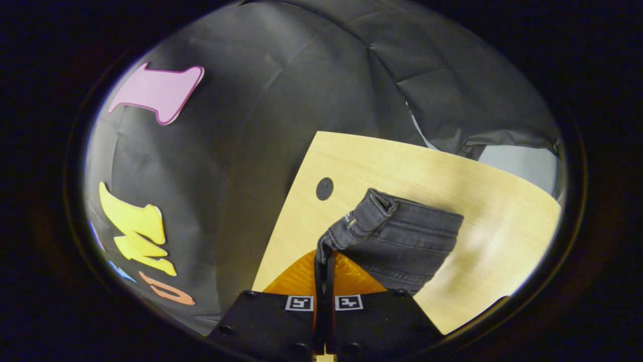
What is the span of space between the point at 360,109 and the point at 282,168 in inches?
12.36

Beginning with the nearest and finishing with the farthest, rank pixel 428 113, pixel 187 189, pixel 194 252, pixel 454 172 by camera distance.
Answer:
pixel 454 172, pixel 187 189, pixel 194 252, pixel 428 113

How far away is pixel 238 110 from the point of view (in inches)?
11.81

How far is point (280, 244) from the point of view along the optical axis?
0.445m

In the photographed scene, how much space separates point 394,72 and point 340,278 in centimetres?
69.5

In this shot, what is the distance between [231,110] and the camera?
289 mm

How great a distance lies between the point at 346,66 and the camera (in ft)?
1.118

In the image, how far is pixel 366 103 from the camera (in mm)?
430

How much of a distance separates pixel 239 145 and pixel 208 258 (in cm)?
39.8

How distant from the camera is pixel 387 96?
0.486 m

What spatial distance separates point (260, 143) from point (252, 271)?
1.768 feet

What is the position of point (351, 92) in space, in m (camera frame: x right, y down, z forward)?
(0.086, -0.312, 0.399)

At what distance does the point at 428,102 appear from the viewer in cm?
49.5

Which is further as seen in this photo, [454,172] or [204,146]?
[204,146]

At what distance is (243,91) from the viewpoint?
28.3cm

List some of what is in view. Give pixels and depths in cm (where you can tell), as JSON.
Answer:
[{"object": "jeans", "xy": [402, 241]}, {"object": "table", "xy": [452, 171], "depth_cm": 15.8}]

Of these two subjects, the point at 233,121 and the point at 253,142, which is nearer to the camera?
the point at 233,121

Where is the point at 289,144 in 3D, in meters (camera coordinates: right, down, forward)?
(-0.093, -0.130, 0.431)
